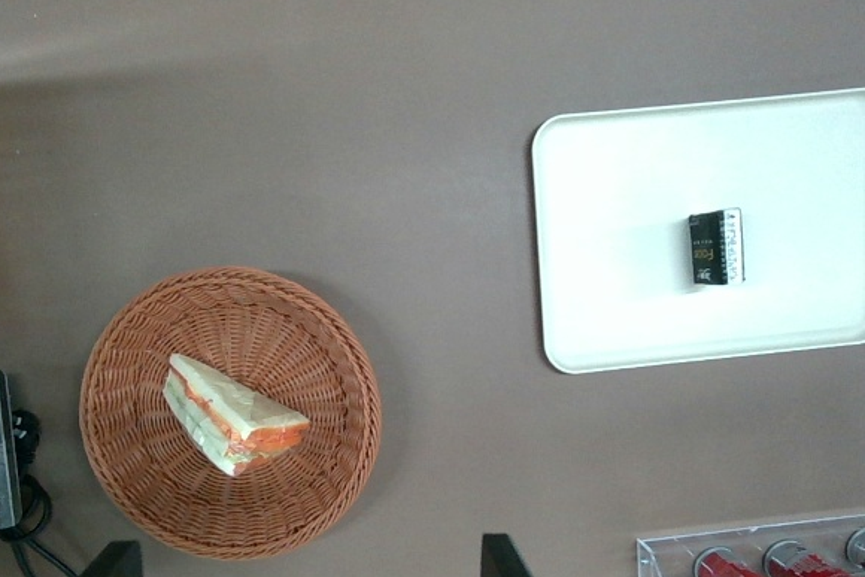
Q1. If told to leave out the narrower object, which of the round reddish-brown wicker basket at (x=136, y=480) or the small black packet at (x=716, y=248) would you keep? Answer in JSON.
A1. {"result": "the round reddish-brown wicker basket"}

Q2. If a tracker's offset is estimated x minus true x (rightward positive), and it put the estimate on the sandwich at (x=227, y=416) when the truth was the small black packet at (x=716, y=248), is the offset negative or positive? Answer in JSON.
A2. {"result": "negative"}

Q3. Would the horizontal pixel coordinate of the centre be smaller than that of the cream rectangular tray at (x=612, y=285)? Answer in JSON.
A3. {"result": "yes"}

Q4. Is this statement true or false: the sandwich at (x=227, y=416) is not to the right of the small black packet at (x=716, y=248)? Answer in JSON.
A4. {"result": "true"}

